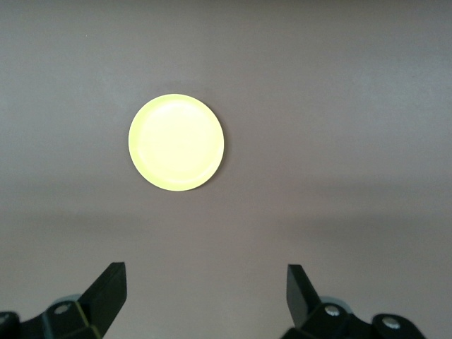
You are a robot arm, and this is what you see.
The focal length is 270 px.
Can you tell me how I should move the hand, sideways, vertically and forward or back, to get to the yellow plate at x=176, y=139? To bring the fingertips to the yellow plate, the gripper must move 85 mm left, 77 mm up and 383 mm forward.
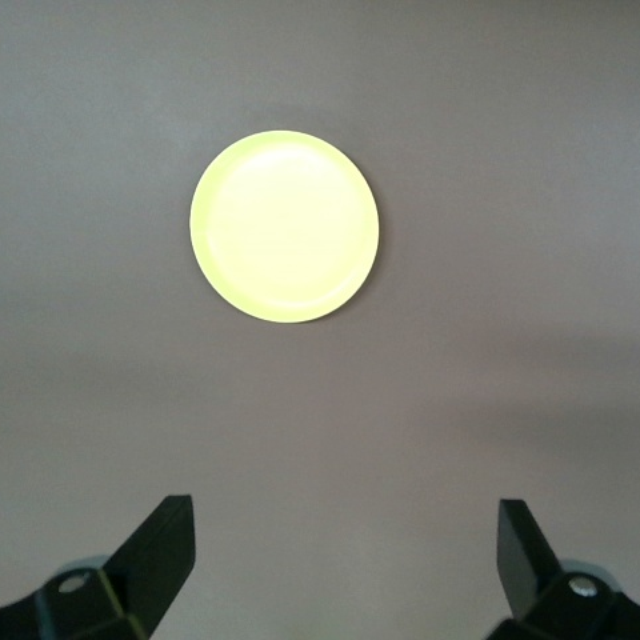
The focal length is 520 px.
Can you tell me how I should move the hand, sideways, vertically and forward or back, to get to the yellow plate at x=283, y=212? To bring the fingertips to the yellow plate, the gripper must move 88 mm left, 127 mm up and 368 mm forward.
